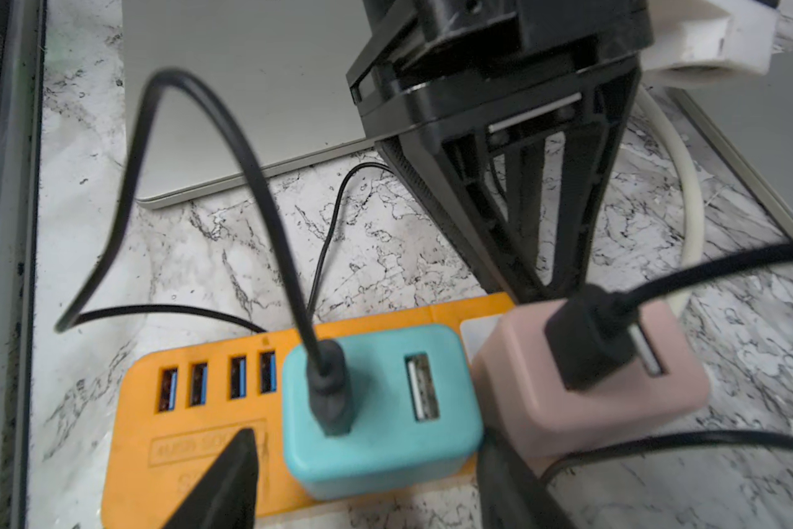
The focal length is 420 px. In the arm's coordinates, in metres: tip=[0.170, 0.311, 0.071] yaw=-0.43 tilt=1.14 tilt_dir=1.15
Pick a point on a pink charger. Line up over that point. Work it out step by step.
Pink charger: at (627, 411)
Where the gripper would land: (373, 456)
Gap right in the picture ≈ 0.051 m
Gap up in the picture ≈ 0.005 m
Picture right, in the arm's axes = (cos(yaw), sin(yaw)) = (cos(-0.43), sin(-0.43)) = (0.909, -0.417)
Picture up, in the arm's axes = (-sin(yaw), cos(yaw)) = (0.417, 0.909)
Move = gap right · picture right + gap up · picture up = 0.051 · (0.909, -0.417) + 0.005 · (0.417, 0.909) = (0.048, -0.017) m
New position = tip + move = (0.170, 0.311) + (0.048, -0.017) = (0.218, 0.294) m
Distance to move = √(0.048² + (-0.017)²) = 0.051 m
Lined up already (within 0.02 m)? 0.051 ≥ 0.02, so no
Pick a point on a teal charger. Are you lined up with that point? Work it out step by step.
Teal charger: at (395, 411)
Where the gripper would land: (373, 456)
Gap right in the picture ≈ 0.004 m
Gap up in the picture ≈ 0.004 m
Picture right, in the arm's axes = (cos(yaw), sin(yaw)) = (cos(-0.43), sin(-0.43)) = (0.909, -0.417)
Picture up, in the arm's axes = (-sin(yaw), cos(yaw)) = (0.417, 0.909)
Move = gap right · picture right + gap up · picture up = 0.004 · (0.909, -0.417) + 0.004 · (0.417, 0.909) = (0.005, 0.002) m
New position = tip + move = (0.170, 0.311) + (0.005, 0.002) = (0.175, 0.313) m
Distance to move = √(0.005² + 0.002²) = 0.005 m
Lined up (within 0.02 m)? 0.005 < 0.02, so yes
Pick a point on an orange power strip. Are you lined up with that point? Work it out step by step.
Orange power strip: at (201, 437)
Where the gripper would land: (373, 456)
Gap right in the picture ≈ -0.051 m
Gap up in the picture ≈ 0.008 m
Picture right, in the arm's axes = (cos(yaw), sin(yaw)) = (cos(-0.43), sin(-0.43)) = (0.909, -0.417)
Picture up, in the arm's axes = (-sin(yaw), cos(yaw)) = (0.417, 0.909)
Move = gap right · picture right + gap up · picture up = -0.051 · (0.909, -0.417) + 0.008 · (0.417, 0.909) = (-0.043, 0.029) m
New position = tip + move = (0.170, 0.311) + (-0.043, 0.029) = (0.127, 0.340) m
Distance to move = √((-0.043)² + 0.029²) = 0.052 m
Lined up (within 0.02 m)? 0.052 ≥ 0.02, so no
